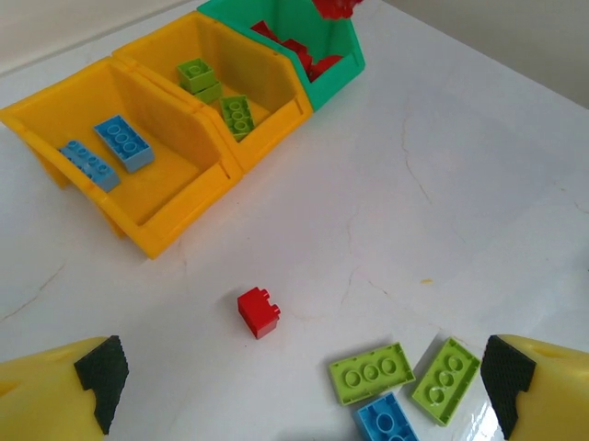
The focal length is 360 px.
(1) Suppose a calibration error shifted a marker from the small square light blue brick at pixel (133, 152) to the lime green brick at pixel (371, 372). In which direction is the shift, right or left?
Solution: right
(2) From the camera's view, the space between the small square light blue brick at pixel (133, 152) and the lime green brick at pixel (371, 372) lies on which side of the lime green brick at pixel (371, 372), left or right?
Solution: left
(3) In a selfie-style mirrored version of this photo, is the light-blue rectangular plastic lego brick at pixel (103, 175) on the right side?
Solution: yes
